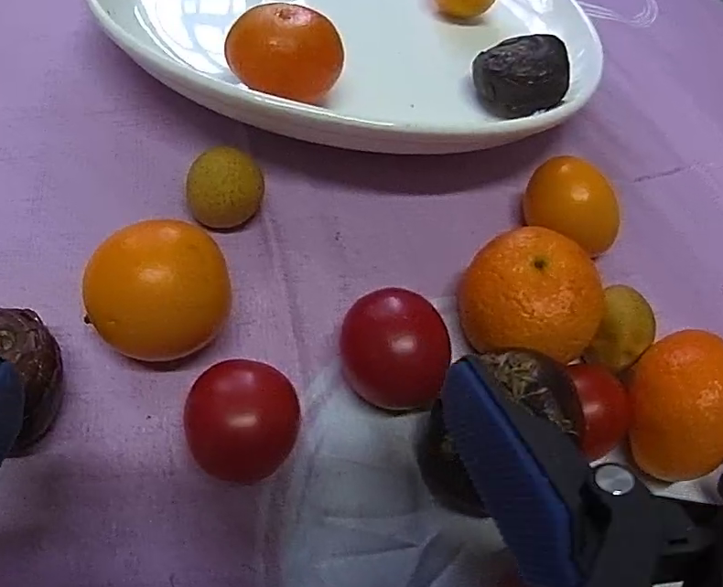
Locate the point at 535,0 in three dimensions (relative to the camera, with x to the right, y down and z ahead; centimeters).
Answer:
(10.9, -16.0, 28.2)

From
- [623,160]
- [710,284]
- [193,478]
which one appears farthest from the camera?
[623,160]

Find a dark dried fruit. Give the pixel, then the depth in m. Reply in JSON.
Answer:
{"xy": [522, 74], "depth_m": 0.214}

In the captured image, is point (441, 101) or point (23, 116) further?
point (441, 101)

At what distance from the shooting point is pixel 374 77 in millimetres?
229

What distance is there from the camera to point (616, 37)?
0.317 metres

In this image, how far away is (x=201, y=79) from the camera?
0.162 metres

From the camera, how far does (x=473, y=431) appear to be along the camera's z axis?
0.106 metres

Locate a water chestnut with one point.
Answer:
(10,337)

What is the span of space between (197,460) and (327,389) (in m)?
0.044

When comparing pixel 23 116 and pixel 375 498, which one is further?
pixel 23 116

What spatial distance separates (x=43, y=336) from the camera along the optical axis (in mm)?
125

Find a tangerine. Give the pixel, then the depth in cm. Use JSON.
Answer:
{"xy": [284, 52], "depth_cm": 17.9}

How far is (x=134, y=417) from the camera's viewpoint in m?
0.139

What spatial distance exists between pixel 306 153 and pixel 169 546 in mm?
142

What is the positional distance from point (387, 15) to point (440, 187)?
0.118m

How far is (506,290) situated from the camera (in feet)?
0.506

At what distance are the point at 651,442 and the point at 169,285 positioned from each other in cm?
14.1

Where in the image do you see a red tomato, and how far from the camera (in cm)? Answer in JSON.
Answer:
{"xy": [242, 419], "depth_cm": 12.4}

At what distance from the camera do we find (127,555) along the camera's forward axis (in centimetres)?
11.9

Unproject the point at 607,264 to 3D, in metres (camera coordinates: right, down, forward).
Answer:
(0.098, -0.008, 0.207)
